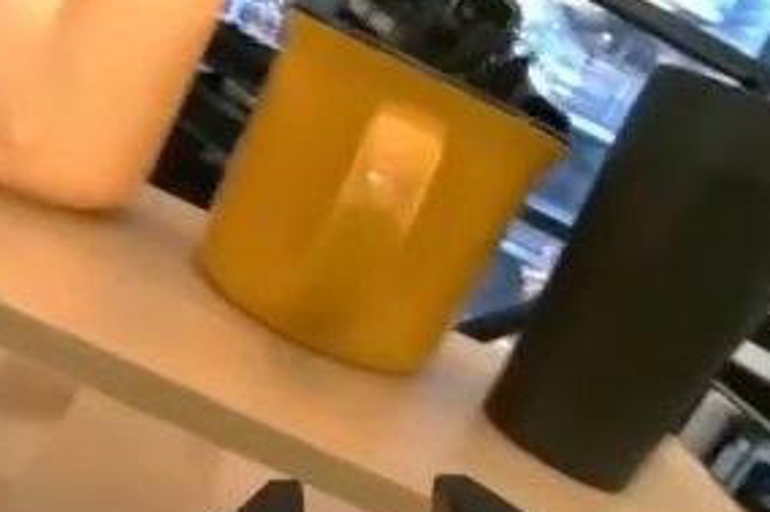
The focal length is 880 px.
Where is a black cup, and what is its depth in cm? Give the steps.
Location: (730, 185)
Endpoints: (575, 235), (750, 332)
Size in the image = √((750 - 575)² + (332 - 235)²) = 200 px
Real size ≈ 6.3 cm
Distance from the camera = focal length · real size / size in the image = 880 · 6.3 / 200 = 27.7 cm
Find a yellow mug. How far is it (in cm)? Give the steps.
Location: (386, 169)
Endpoints: (301, 339), (436, 70)
Size in the image = √((436 - 301)² + (339 - 70)²) = 301 px
Real size ≈ 9.4 cm
Distance from the camera = focal length · real size / size in the image = 880 · 9.4 / 301 = 27.5 cm
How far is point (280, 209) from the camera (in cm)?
28.8
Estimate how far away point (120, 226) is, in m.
0.321
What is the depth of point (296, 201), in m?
0.284
